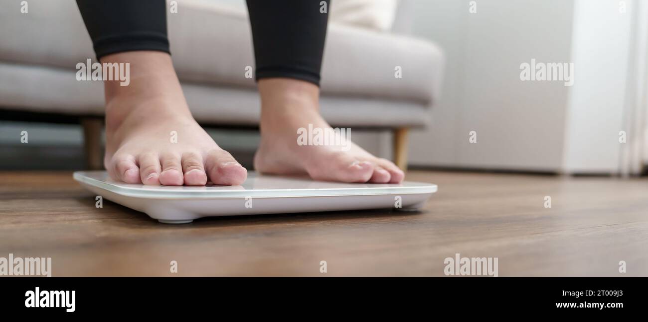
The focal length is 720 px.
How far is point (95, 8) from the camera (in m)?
0.744
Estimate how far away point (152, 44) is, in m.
0.754
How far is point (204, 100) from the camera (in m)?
1.309
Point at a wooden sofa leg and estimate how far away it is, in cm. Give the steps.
Location: (92, 142)
Edges: (91, 118), (94, 169)
Apparent size = sqrt((94 - 91)^2 + (169 - 118)^2) = 51 px
Actual size: about 9.5 cm
Distance = focal length * actual size / apparent size = 720 * 9.5 / 51 = 134.1 cm
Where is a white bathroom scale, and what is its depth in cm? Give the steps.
Location: (255, 196)
Edges: (84, 186), (434, 191)
Apparent size = sqrt((434 - 84)^2 + (191 - 186)^2) = 350 px
Actual size: about 31.2 cm
Distance = focal length * actual size / apparent size = 720 * 31.2 / 350 = 64.2 cm
